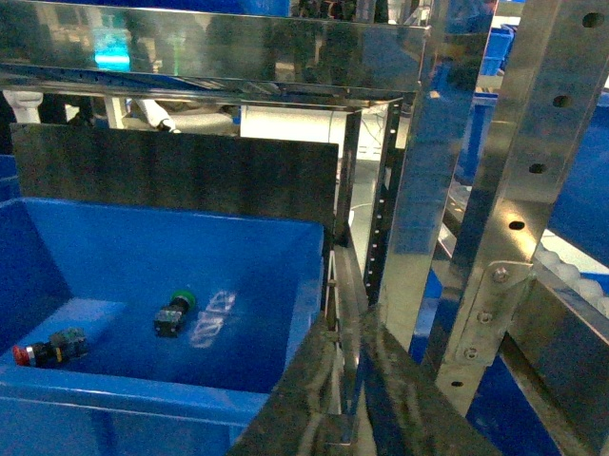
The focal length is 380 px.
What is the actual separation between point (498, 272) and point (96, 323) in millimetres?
544

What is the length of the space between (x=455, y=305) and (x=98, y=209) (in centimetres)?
50.5

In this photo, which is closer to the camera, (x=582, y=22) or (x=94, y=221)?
(x=582, y=22)

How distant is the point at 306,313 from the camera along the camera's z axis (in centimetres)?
34.4

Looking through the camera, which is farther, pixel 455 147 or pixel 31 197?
pixel 31 197

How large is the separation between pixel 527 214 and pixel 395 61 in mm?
171

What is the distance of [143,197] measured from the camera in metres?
0.573

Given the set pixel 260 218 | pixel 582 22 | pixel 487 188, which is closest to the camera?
pixel 582 22

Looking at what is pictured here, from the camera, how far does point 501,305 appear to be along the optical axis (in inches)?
13.81

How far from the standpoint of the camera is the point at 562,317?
11.46 inches

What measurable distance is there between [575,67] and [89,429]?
41.6cm

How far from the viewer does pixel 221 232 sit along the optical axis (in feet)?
1.842

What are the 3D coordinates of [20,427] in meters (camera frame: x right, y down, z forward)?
(-0.208, 0.140, 0.275)

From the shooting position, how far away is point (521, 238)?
0.320m

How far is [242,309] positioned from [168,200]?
20.0cm

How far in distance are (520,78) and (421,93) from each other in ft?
0.301

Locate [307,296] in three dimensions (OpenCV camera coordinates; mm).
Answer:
(-3, 61, 372)

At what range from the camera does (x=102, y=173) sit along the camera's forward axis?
0.566 m

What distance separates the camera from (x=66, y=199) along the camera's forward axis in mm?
584

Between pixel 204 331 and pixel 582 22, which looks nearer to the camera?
pixel 582 22

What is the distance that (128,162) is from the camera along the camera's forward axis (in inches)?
21.95

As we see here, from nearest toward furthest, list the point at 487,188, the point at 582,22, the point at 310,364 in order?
1. the point at 310,364
2. the point at 582,22
3. the point at 487,188

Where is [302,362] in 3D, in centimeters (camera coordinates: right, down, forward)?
(-0.2, 2.6, 7.8)
